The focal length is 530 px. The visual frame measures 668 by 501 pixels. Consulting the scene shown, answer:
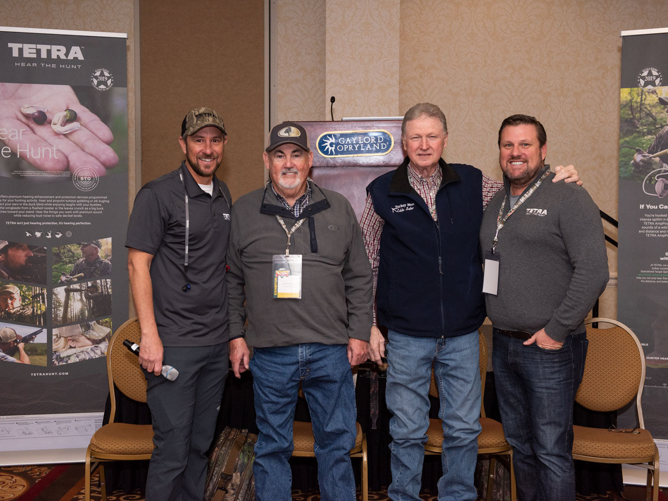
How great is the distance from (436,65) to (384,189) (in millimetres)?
2322

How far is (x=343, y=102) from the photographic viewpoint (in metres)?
3.81

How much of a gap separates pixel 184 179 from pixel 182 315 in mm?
556

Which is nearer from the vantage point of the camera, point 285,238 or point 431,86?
point 285,238

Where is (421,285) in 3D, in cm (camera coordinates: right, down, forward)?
(35, 14, 212)

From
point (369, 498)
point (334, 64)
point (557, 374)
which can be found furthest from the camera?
point (334, 64)

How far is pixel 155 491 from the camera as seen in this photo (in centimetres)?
210

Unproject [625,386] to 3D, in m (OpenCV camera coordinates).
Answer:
(1.40, 0.66, 2.55)

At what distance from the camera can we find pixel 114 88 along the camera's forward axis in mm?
3075

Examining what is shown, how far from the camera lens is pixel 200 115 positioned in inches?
87.9

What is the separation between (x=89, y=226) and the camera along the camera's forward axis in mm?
3079

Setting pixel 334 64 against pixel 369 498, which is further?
pixel 334 64

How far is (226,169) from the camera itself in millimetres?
4164

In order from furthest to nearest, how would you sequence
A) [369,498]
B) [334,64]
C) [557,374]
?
[334,64] > [369,498] > [557,374]

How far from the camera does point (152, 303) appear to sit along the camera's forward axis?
2090 millimetres

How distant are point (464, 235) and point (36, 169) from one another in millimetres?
2412

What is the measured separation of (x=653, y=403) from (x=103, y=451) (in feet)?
9.16

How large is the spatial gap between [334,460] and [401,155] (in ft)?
5.73

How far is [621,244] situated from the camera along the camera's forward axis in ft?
9.61

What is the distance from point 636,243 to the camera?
2.91 metres

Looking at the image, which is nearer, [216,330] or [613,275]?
[216,330]

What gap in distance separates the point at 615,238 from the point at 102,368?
3726 millimetres

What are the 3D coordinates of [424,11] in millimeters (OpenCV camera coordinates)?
(702, -1864, 4136)
